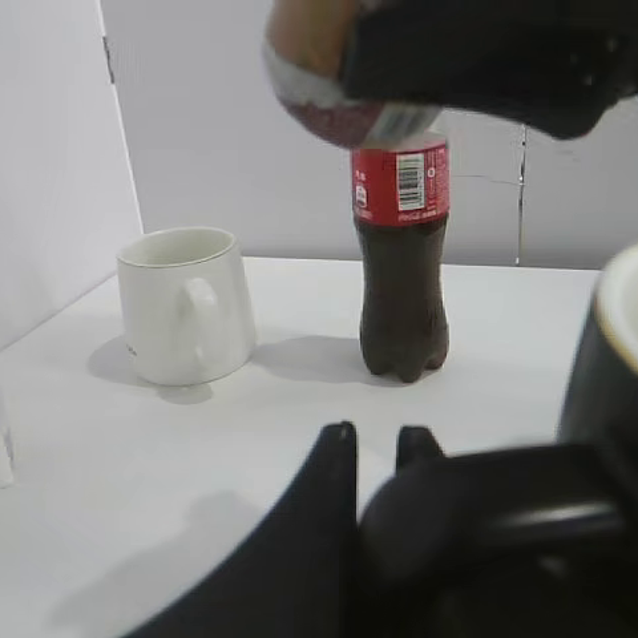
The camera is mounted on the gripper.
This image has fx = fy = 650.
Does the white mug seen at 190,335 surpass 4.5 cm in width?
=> Yep
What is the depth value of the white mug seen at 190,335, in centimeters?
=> Close to 43.5 cm.
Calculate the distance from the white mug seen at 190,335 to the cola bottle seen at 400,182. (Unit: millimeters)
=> It's about 172 mm.
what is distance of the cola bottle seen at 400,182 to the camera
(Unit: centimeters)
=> Around 39.5 cm.
